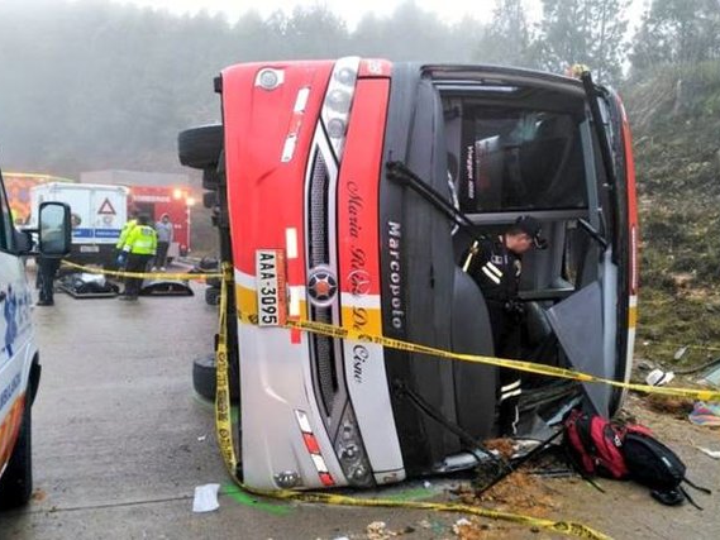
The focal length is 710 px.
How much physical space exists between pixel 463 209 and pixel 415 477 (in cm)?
195

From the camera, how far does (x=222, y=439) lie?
391cm

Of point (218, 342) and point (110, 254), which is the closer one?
point (218, 342)

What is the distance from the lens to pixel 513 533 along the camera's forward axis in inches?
126

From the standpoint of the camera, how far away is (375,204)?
3312 millimetres

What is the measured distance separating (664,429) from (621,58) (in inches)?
1226

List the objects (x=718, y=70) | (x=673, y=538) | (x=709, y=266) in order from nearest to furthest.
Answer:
(x=673, y=538) < (x=709, y=266) < (x=718, y=70)

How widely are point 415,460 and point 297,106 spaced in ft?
5.97

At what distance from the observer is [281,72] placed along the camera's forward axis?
3402mm

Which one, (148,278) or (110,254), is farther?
(110,254)

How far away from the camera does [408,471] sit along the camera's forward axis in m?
3.56

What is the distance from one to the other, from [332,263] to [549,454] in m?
1.77

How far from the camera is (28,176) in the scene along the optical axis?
846 inches

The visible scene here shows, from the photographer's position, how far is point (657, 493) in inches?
142

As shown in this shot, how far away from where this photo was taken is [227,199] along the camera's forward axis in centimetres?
358

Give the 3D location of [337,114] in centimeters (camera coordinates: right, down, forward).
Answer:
(-11, -73, 333)

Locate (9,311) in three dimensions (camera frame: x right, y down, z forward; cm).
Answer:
(-150, 18, 307)

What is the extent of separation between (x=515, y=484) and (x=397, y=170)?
68.3 inches

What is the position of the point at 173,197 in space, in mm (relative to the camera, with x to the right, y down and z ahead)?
(-5972, -2317, 22895)

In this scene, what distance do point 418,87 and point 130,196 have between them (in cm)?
1787

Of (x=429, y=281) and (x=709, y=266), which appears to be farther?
(x=709, y=266)

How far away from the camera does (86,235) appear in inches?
683

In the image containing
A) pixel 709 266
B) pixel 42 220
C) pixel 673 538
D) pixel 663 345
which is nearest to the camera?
pixel 673 538
